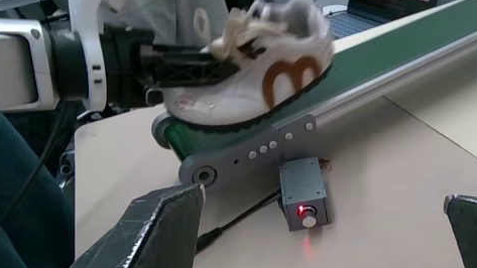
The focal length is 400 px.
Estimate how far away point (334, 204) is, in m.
0.362
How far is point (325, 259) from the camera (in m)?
0.316
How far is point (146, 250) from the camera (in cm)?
6.5
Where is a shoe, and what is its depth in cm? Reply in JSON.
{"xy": [272, 54], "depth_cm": 32.7}
